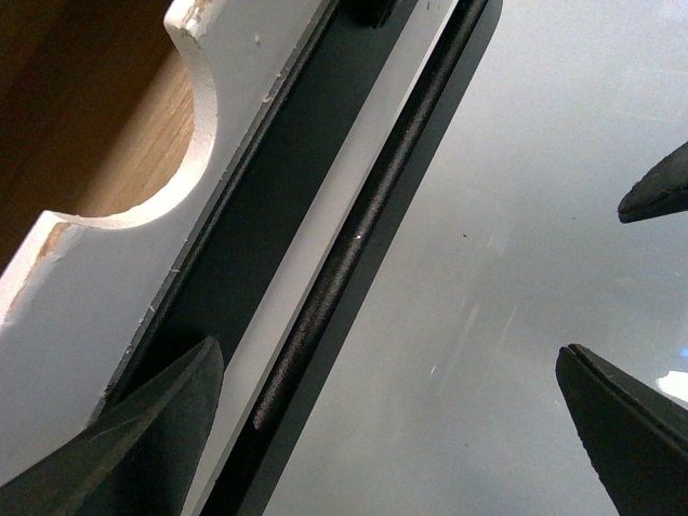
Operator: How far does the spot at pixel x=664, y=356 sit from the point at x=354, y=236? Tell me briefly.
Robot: My estimate is 0.191 metres.
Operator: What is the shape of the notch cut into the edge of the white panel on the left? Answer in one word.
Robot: semicircular
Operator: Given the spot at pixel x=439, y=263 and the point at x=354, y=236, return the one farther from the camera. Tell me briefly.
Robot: The spot at pixel x=439, y=263 sits farther back.
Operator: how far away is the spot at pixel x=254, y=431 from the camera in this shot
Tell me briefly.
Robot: That's 0.092 metres.
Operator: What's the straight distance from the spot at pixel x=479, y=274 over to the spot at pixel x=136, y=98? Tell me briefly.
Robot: 0.200 metres
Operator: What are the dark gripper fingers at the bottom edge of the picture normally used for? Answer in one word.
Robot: gripping
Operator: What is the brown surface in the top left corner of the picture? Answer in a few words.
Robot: a wooden surface
